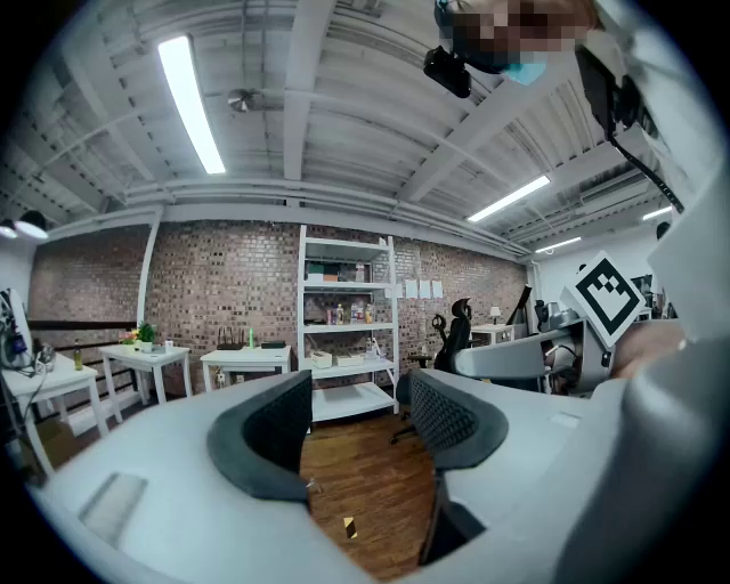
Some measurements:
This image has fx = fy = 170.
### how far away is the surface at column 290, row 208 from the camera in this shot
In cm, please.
206 cm

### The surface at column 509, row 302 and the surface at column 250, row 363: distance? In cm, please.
523 cm

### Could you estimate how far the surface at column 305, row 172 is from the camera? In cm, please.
185 cm

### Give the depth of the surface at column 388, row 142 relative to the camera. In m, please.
1.47 m

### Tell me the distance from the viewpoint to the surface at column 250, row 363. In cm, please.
127 cm

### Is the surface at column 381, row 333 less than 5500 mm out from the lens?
yes

